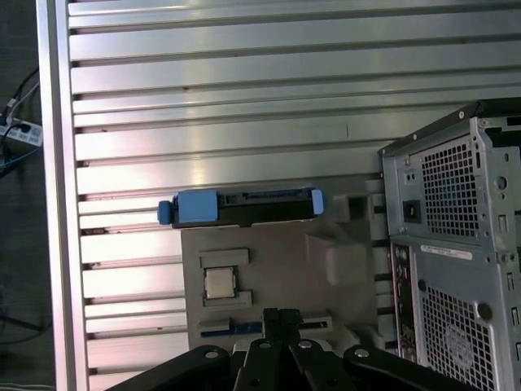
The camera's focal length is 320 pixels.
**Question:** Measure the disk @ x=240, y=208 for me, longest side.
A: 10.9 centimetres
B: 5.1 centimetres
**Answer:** A

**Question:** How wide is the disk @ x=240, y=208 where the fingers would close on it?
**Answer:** 2.3 centimetres

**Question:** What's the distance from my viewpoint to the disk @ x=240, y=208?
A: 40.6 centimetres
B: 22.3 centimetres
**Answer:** B

